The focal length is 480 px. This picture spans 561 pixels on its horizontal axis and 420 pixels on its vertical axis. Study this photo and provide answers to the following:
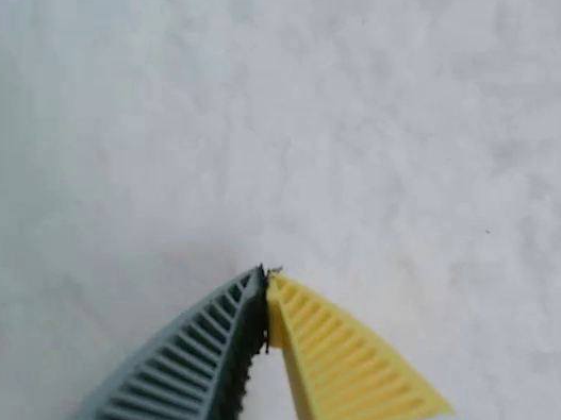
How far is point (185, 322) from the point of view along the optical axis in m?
0.10

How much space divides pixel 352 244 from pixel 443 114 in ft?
0.16

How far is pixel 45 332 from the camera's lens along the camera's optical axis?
14.4 cm

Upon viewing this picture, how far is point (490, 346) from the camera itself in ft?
0.44

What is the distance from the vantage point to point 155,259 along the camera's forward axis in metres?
0.14

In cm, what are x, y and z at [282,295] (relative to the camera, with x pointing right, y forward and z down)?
(0.1, 11.7, 2.1)

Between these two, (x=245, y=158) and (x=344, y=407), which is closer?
(x=344, y=407)

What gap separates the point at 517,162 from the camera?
0.464 ft

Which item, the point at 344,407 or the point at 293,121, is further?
the point at 293,121

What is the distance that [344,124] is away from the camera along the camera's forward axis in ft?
0.48

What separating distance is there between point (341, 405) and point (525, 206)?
0.09m

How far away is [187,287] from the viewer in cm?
14.3

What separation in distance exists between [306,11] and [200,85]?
4.2cm

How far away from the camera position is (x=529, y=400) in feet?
0.43

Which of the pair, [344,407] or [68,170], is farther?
[68,170]

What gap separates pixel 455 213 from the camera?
14.1cm

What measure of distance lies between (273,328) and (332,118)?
0.221 feet

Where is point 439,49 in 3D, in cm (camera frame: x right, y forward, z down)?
(5.0, 14.9, -5.1)

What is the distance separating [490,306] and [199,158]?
9.6 cm

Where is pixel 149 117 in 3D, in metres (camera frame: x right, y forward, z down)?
(-0.041, 0.152, -0.029)

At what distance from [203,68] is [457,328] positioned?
11.0cm
